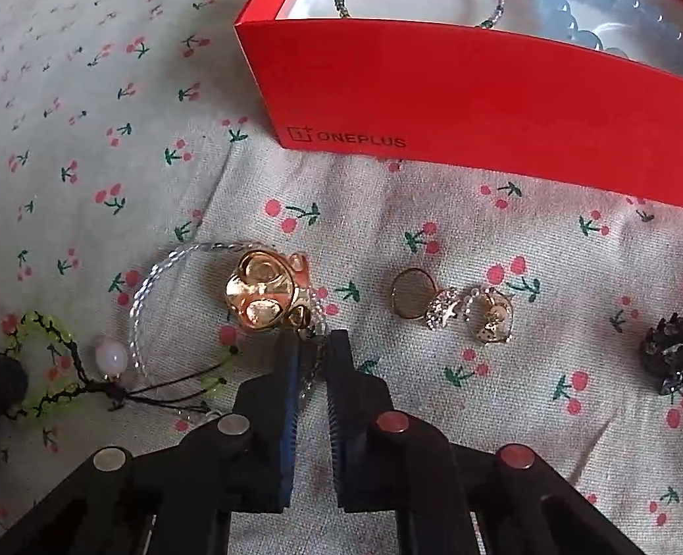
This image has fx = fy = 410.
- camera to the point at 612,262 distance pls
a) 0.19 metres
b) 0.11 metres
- b)
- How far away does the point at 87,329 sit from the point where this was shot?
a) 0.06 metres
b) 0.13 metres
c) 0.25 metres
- b)
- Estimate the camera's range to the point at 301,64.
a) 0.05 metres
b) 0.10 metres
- b)
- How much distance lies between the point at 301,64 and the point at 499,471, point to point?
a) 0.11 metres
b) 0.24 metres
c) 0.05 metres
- a)
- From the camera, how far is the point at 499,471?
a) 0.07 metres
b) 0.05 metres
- a)
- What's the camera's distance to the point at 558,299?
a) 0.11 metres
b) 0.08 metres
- a)
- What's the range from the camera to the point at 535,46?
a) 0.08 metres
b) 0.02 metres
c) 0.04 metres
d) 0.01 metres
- a)
